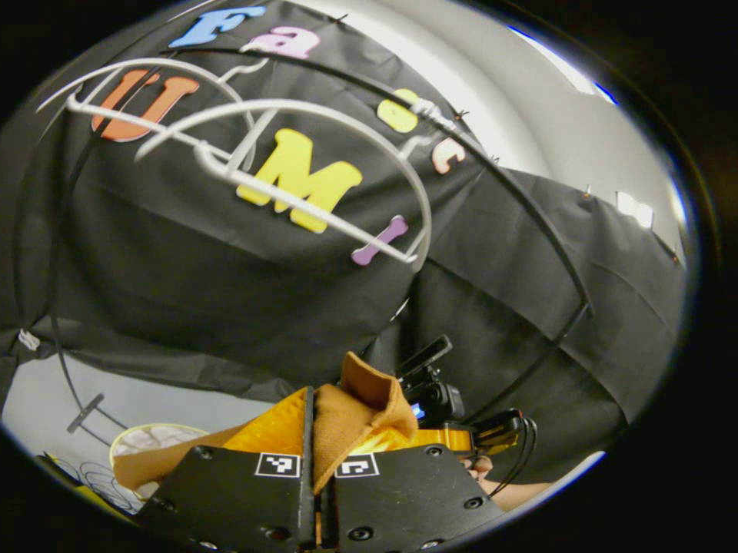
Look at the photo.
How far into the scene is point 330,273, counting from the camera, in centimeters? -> ~89.5 centimeters
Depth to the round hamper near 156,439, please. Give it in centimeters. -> ~29.7 centimeters
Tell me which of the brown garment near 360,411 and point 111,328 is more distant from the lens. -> Point 111,328
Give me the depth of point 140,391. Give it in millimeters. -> ~611 millimeters
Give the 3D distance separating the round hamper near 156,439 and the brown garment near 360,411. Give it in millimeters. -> ~668 millimeters
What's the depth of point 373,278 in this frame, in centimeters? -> ~101.8 centimeters
